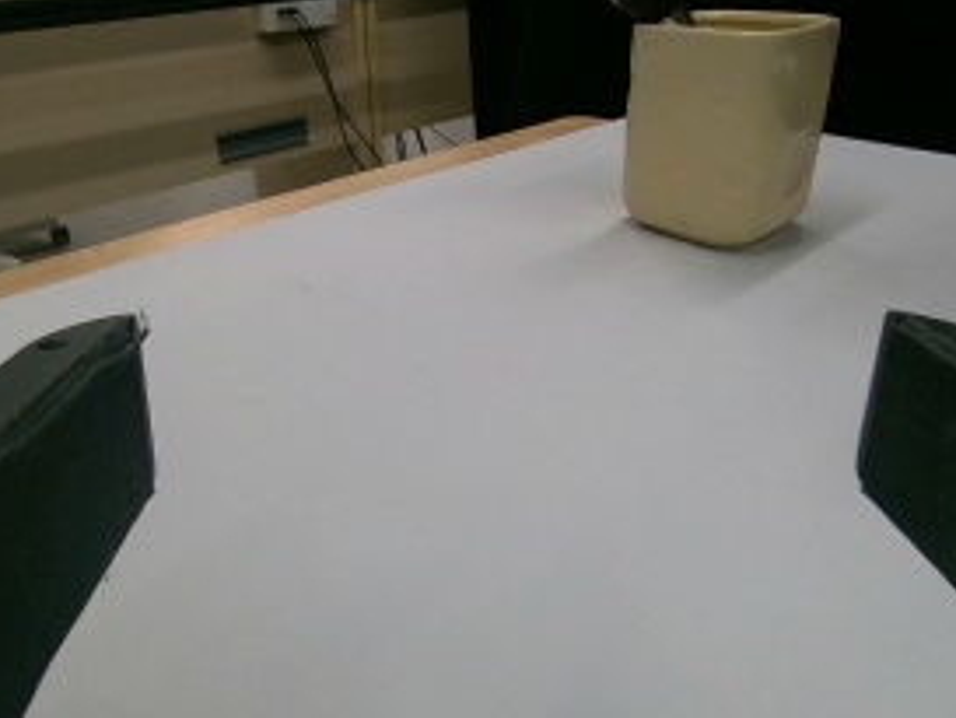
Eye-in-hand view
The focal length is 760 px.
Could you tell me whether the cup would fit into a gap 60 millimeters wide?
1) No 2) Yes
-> 1
